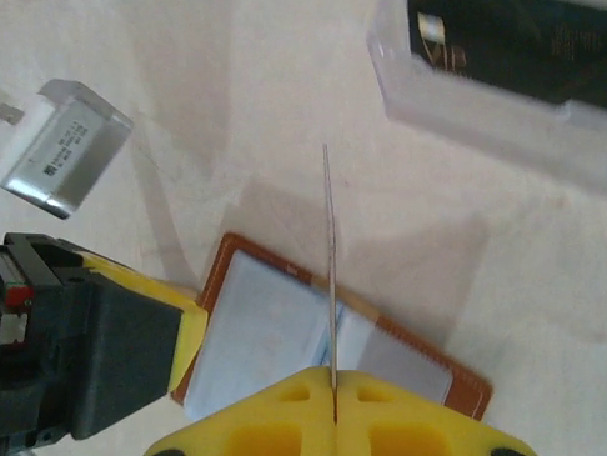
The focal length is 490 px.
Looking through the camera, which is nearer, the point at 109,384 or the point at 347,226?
the point at 109,384

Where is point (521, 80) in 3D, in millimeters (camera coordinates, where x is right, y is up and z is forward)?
(84, 57, 183)

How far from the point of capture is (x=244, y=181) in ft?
0.89

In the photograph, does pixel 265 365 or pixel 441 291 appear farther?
pixel 265 365

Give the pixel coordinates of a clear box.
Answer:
[583,149]

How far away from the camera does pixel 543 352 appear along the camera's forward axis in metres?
0.20

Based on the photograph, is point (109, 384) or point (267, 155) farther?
point (267, 155)

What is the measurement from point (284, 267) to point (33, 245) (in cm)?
11.3

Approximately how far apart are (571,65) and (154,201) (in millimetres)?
235

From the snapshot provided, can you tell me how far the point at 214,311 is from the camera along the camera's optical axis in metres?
0.27

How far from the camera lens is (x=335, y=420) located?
0.233 feet

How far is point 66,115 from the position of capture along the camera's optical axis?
0.521 feet

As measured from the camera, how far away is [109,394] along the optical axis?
0.623 feet

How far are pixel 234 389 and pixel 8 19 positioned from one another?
1.110ft

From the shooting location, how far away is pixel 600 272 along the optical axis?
18.7 cm

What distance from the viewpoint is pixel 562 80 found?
17.2 centimetres

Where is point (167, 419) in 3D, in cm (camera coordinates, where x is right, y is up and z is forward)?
(-7.9, -11.2, 29.5)

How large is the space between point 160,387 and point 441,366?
0.389 ft
